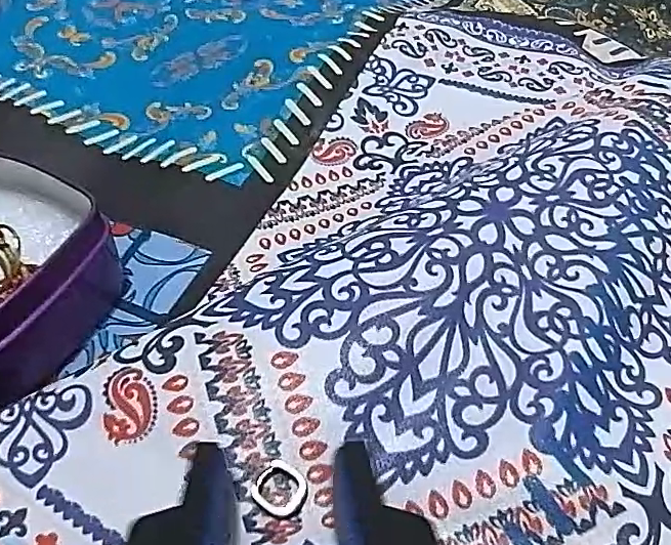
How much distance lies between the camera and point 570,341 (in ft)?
0.439

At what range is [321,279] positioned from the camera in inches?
5.81

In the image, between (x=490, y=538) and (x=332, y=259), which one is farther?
(x=332, y=259)

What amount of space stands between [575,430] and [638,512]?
0.073 ft

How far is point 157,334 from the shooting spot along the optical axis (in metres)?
0.143

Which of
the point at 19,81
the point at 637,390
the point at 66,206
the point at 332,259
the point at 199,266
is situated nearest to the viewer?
the point at 637,390

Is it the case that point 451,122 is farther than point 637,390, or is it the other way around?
point 451,122

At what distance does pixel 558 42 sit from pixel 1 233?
0.244m

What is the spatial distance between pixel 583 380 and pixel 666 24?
333 mm

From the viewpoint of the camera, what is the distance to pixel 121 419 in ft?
0.412

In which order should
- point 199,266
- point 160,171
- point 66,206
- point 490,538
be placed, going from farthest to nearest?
point 160,171 → point 199,266 → point 66,206 → point 490,538

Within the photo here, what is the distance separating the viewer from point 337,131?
0.782 ft

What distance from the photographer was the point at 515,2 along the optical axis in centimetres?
35.5

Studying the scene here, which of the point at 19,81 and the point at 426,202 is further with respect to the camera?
the point at 19,81

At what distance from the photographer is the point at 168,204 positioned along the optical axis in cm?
21.8

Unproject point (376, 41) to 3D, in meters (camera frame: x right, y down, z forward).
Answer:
(0.020, -0.102, 0.267)

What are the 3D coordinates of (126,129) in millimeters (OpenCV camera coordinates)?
(-84, -59, 245)

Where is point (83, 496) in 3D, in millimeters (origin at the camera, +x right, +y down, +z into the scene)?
(-49, 44, 112)

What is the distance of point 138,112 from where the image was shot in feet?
0.825

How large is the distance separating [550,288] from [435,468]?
5.1 cm

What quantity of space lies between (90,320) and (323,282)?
3.11 inches

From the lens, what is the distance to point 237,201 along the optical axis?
0.218 meters

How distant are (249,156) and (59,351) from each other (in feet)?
0.336
